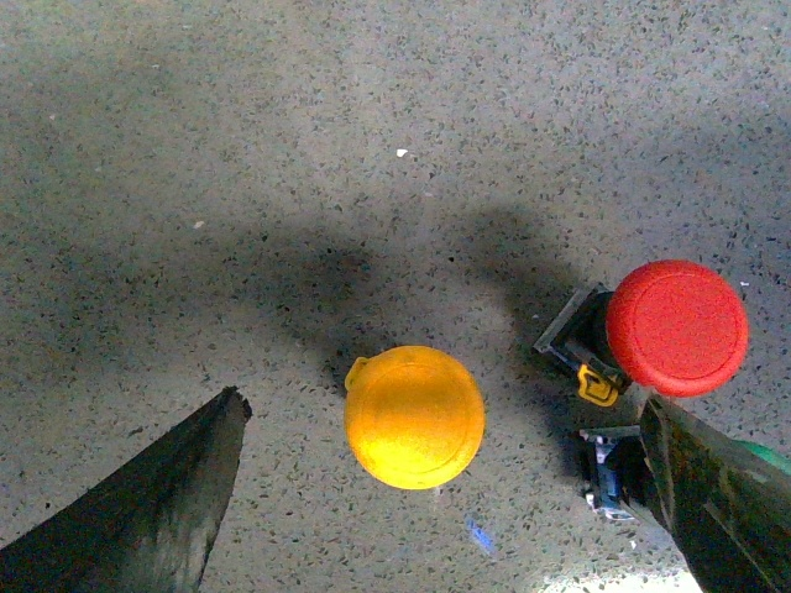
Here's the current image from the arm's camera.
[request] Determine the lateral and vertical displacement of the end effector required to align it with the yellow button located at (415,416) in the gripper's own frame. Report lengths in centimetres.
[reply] left: 0.3; down: 2.3
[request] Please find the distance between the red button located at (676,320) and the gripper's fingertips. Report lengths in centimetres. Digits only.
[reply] 7.8
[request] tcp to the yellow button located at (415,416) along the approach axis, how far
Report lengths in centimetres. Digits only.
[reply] 2.2
